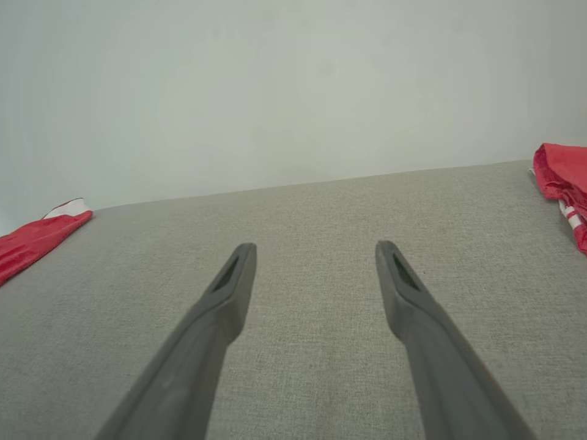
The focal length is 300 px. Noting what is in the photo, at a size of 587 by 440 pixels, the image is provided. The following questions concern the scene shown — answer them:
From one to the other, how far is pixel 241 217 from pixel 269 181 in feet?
0.953

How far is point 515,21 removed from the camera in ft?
1.419

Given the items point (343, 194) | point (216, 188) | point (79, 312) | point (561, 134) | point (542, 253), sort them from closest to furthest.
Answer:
point (542, 253), point (79, 312), point (343, 194), point (561, 134), point (216, 188)

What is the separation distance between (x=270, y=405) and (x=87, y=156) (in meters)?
0.826

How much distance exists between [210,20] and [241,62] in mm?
82

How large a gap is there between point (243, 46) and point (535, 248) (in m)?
0.558

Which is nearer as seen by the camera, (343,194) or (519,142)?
(343,194)

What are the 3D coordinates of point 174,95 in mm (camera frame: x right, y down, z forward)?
(-239, -251, 652)

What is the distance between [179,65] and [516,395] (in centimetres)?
70.4

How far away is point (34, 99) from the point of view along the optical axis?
2.460 feet

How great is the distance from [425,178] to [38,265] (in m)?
0.554

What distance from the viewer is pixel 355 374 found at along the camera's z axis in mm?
182

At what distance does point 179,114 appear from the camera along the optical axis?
0.669 meters

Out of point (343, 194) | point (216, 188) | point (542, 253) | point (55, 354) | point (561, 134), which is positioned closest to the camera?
point (542, 253)

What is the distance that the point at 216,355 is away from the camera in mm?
76

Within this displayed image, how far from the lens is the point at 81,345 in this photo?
0.275 metres

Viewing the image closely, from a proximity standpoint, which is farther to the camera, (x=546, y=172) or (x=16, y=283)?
(x=16, y=283)

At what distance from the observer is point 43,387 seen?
249 mm

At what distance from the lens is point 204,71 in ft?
2.004

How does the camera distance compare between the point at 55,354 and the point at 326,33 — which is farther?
the point at 326,33

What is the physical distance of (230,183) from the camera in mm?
718

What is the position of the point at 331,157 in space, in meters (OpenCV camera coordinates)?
(0.078, -0.128, 0.622)

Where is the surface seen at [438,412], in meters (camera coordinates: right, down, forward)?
(0.030, 0.040, 0.056)
